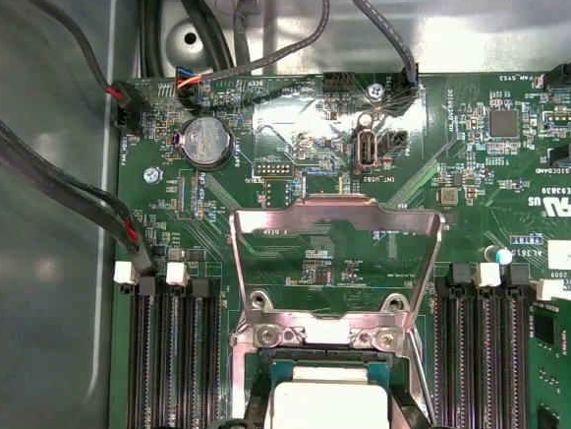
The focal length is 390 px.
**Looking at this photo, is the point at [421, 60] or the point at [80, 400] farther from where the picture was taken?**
the point at [421, 60]

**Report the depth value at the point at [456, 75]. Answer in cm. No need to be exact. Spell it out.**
sixteen centimetres

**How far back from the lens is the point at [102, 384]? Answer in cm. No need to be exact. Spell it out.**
sixteen centimetres

